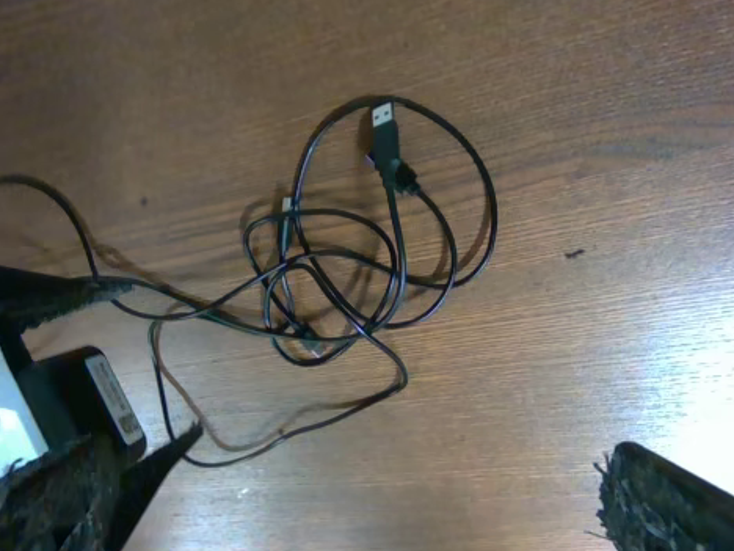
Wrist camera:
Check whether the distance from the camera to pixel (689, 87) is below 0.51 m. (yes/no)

Yes

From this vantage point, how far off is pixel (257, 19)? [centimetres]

29.1 cm

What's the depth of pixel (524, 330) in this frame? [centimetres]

30.0 cm

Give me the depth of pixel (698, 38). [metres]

0.245 m

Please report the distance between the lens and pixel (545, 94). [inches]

10.5 in

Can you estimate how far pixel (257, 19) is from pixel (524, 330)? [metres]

0.237 m

